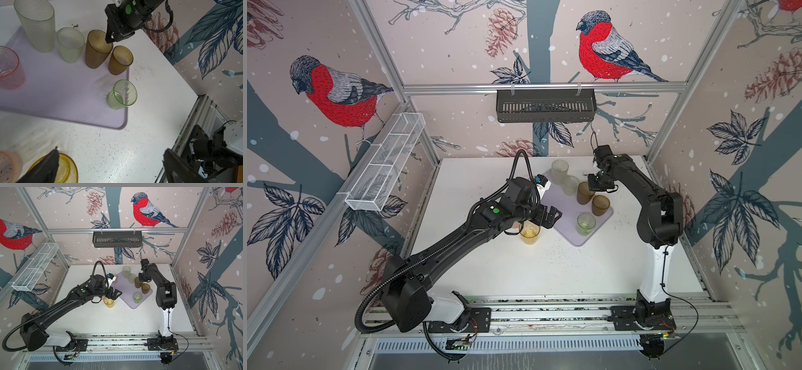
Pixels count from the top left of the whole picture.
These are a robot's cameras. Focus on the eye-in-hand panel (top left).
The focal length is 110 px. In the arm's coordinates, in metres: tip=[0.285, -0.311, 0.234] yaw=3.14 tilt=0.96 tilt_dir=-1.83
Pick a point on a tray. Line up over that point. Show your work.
Tray: pixel (58, 102)
Spot straight below the gripper: (81, 150)
Offset right in the picture: about -0.076 m
Offset up in the picture: about 0.114 m
Picture right, in the arm's axes = (cos(yaw), sin(yaw)) = (cos(3.14), sin(3.14)) = (-1.000, 0.002)
Picture up, in the arm's axes = (-sin(yaw), cos(yaw)) = (-0.002, -1.000)
Move = offset right * picture right + offset up * picture up = -0.076 * (-1.000, 0.002) + 0.114 * (-0.002, -1.000) = (0.076, -0.114) m
Goal = tip + move = (0.285, -0.311) + (0.076, -0.114) = (0.361, -0.425) m
Length of the move = sqrt(0.076^2 + (-0.114)^2) = 0.137 m
Lined up already (within 0.02 m)? 0.137 >= 0.02, so no
